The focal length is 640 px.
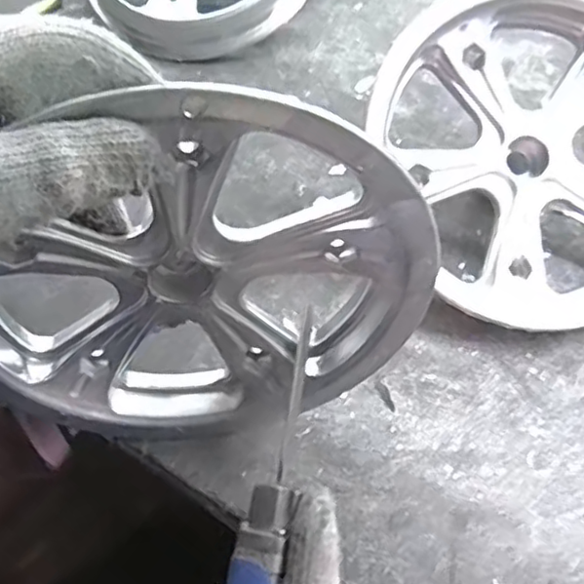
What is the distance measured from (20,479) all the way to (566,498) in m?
0.914

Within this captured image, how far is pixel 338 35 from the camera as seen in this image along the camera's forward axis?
1.931ft

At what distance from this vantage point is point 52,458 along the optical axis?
40.94 inches

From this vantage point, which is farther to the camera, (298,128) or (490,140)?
(490,140)

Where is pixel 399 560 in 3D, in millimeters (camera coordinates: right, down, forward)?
(53, 137, 336)

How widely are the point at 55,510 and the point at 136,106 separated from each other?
3.260 ft

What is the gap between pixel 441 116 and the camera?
0.536 m

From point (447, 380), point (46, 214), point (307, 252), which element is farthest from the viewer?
point (447, 380)

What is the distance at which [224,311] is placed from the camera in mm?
313

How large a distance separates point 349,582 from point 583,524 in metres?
0.129

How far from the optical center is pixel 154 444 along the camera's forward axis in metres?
0.361

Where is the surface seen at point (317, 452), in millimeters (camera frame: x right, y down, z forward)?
(13, 90, 365)

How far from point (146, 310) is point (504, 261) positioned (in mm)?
240

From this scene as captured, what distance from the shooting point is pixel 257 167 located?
1.600 feet

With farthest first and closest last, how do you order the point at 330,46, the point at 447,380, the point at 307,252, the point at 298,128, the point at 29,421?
the point at 29,421, the point at 330,46, the point at 447,380, the point at 307,252, the point at 298,128

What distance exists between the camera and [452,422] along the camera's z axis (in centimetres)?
38.3

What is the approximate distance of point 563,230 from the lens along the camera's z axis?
476 millimetres

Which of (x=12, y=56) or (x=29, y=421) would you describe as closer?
(x=12, y=56)

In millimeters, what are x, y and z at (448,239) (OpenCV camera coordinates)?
(107, -37, 464)

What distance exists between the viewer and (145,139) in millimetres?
200

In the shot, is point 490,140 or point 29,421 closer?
point 490,140

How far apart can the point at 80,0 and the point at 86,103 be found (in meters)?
0.473

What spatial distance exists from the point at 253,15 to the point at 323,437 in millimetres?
362
